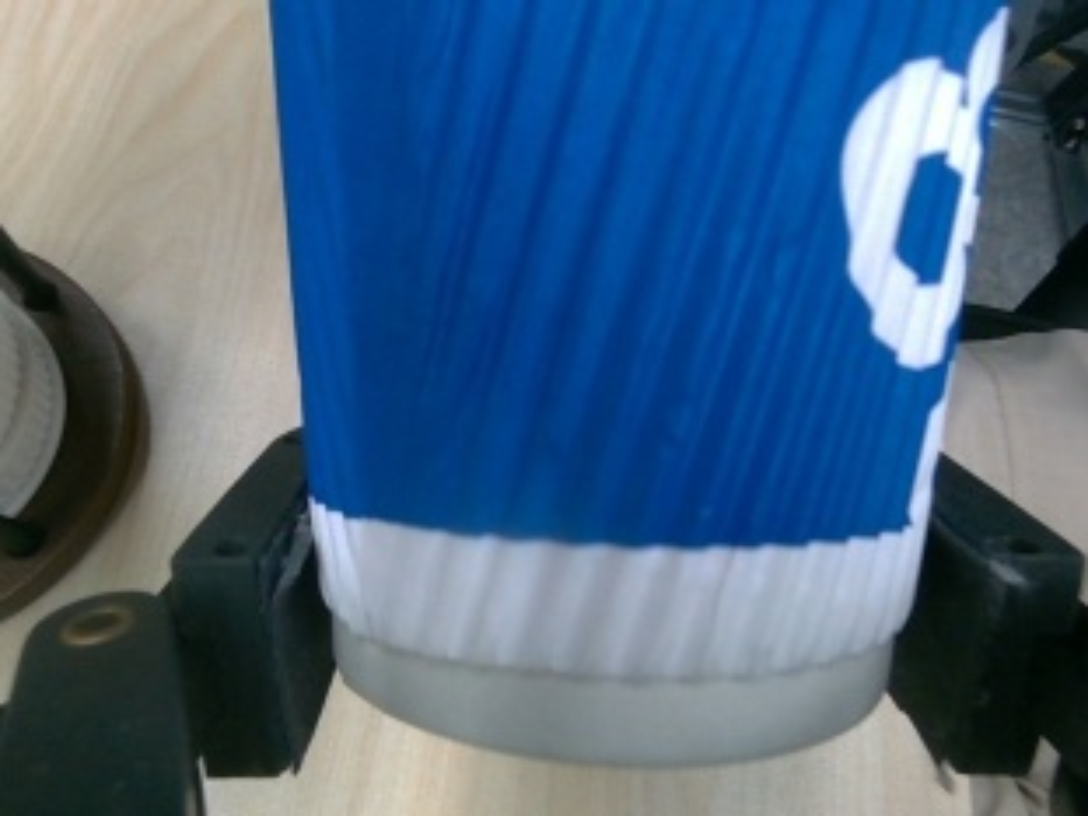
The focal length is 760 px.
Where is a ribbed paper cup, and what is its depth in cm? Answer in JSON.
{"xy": [634, 201], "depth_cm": 5.1}
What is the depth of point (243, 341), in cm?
21.3
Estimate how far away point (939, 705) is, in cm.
7.3
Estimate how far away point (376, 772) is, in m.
0.18
